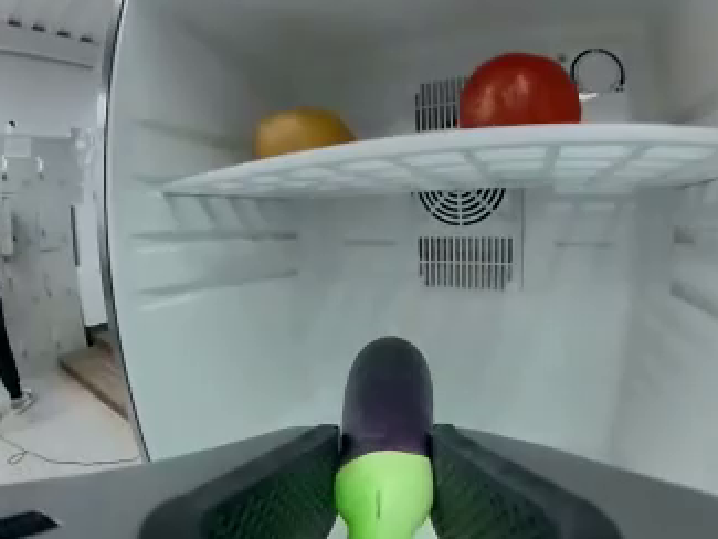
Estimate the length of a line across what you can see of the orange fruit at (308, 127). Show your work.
Real size ≈ 6.8 cm
Opposite edges: (255, 138), (342, 121)
Size in the image = √((342 − 255)² + (138 − 121)²) = 89 px
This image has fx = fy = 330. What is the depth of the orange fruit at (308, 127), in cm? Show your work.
Distance from the camera = focal length × real size / size in the image = 330 × 6.8 / 89 = 25.2 cm
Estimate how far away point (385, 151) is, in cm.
14.0
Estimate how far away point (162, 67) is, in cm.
19.9
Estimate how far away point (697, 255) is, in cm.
17.0
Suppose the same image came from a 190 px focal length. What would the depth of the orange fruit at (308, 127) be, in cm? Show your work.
Distance from the camera = focal length × real size / size in the image = 190 × 6.8 / 89 = 14.5 cm
